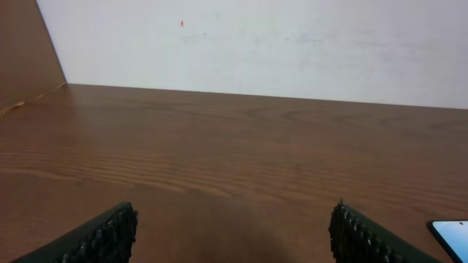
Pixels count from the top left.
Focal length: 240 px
end effector to the phone axial (centimetres) = 12.4
L/R of the phone w.r.t. gripper = right
Vertical direction from the tool axis to the phone in wrist view = down
